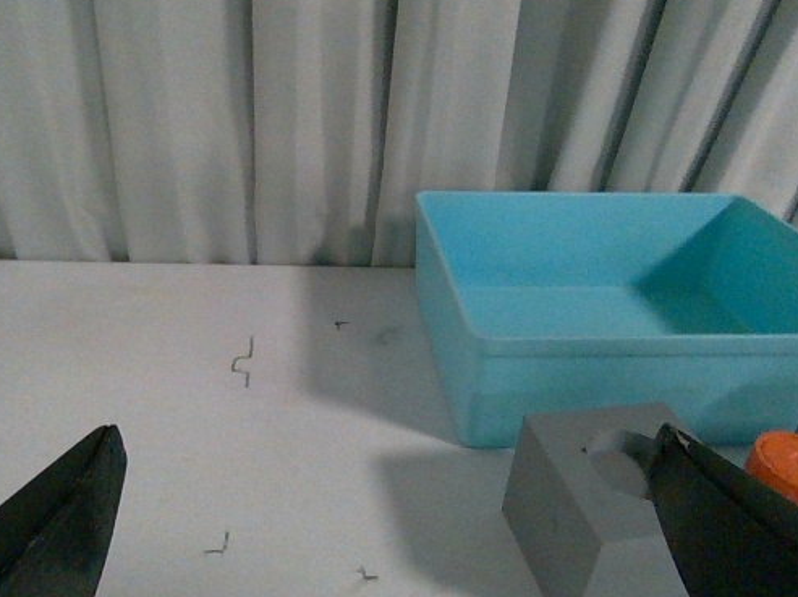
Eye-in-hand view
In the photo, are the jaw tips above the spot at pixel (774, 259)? no
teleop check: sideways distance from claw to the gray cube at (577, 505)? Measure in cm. right: 11.9 cm
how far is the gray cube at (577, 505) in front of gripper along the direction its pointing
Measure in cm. approximately 14.3 cm
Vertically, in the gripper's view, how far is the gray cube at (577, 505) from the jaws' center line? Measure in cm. down: 17.6 cm
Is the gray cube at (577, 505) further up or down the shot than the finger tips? down
